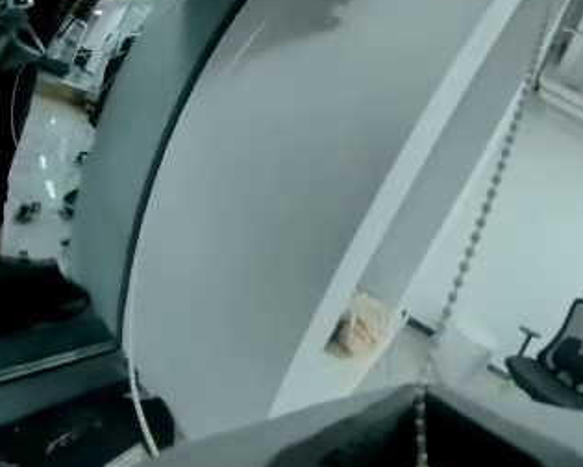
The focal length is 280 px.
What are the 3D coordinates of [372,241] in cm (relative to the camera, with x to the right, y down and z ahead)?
(9.5, 1.0, 32.5)

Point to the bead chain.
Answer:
(496, 178)

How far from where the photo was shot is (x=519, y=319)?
1.83m

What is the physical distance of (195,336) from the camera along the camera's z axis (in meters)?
0.40

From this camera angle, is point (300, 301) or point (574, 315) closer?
point (300, 301)

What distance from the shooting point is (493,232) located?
1.97m

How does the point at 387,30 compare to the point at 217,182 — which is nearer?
the point at 387,30

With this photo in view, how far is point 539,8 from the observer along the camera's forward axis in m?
0.69

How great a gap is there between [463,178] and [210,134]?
0.88 m

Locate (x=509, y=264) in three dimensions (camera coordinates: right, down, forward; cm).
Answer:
(185.6, 25.8, 188.9)

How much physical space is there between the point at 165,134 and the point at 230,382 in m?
0.38

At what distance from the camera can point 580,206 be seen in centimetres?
153.1

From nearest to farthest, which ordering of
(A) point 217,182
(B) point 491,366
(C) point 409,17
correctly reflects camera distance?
(C) point 409,17 → (A) point 217,182 → (B) point 491,366

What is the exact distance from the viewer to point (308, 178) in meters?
0.30

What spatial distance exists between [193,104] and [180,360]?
1.224 feet

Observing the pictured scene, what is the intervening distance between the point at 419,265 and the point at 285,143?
842mm

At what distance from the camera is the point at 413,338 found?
7.137 feet

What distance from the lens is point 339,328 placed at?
34.93 inches
